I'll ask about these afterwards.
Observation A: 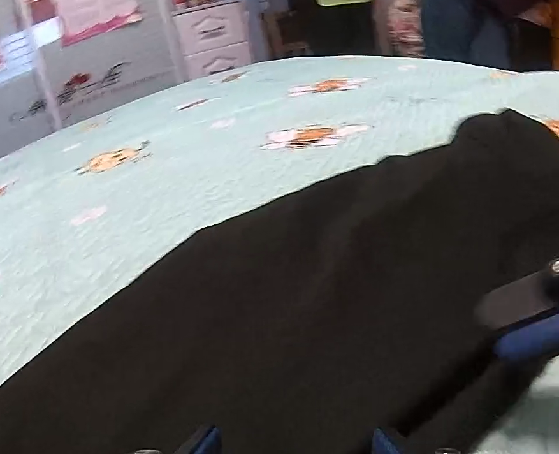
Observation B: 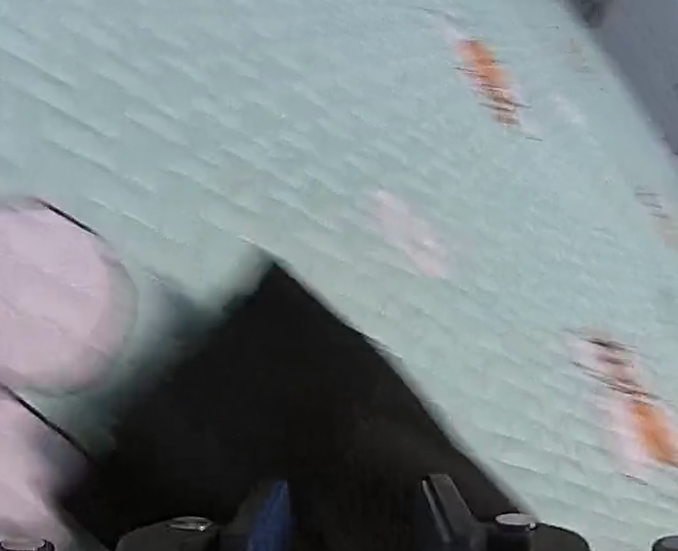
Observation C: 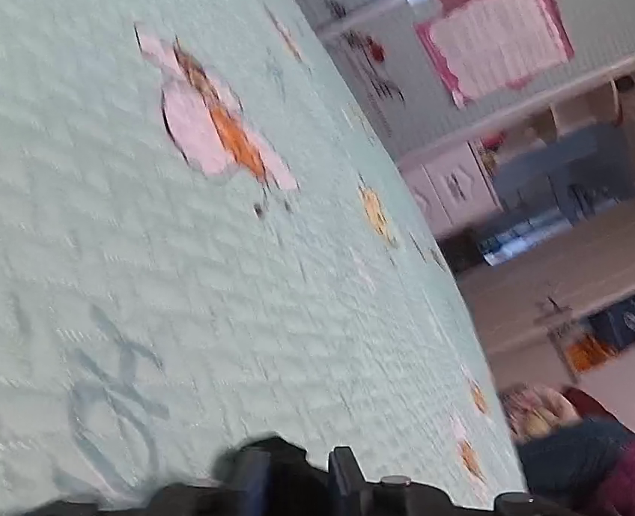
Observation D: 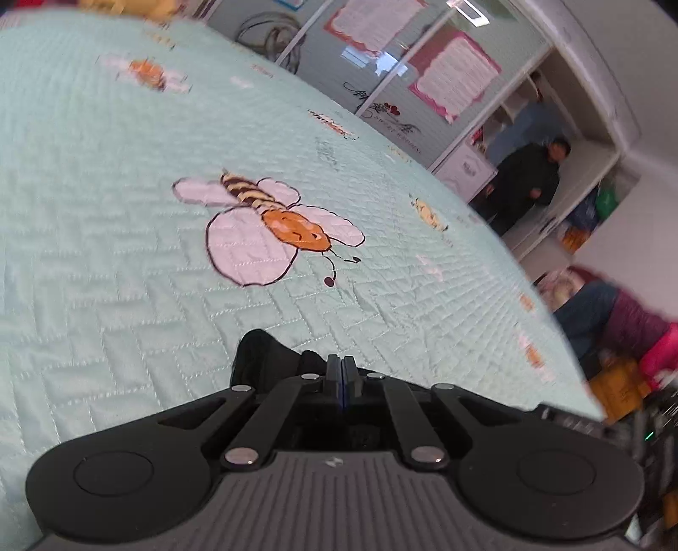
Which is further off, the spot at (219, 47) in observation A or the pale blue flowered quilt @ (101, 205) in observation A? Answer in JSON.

{"value": "spot at (219, 47) in observation A"}

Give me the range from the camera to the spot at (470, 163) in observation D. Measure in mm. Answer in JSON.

{"value_mm": 2133}

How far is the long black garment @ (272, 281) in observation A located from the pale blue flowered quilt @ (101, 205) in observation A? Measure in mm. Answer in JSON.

{"value_mm": 362}

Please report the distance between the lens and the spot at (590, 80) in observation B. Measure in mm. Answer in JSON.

{"value_mm": 1139}

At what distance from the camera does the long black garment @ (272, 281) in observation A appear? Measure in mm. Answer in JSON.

{"value_mm": 282}

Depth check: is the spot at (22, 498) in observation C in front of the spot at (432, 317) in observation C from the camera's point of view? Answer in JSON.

{"value": true}

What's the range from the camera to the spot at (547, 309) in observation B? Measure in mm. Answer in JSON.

{"value_mm": 466}

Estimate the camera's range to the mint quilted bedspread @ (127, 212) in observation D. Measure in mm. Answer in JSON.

{"value_mm": 149}

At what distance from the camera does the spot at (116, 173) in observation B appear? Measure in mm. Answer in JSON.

{"value_mm": 231}

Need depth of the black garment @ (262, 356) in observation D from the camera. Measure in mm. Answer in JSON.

{"value_mm": 130}

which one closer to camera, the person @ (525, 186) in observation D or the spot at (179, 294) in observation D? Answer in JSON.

{"value": "spot at (179, 294) in observation D"}

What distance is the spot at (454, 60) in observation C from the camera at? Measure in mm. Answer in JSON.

{"value_mm": 2312}

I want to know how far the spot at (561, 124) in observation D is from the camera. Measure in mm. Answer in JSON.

{"value_mm": 2358}

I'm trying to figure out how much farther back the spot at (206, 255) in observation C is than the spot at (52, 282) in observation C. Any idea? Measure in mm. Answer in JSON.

{"value_mm": 104}

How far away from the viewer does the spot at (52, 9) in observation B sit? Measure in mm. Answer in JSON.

{"value_mm": 248}

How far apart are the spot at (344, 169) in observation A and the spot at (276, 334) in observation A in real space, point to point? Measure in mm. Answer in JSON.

{"value_mm": 286}

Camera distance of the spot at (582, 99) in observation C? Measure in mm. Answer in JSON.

{"value_mm": 2639}

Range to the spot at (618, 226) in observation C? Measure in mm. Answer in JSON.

{"value_mm": 3170}

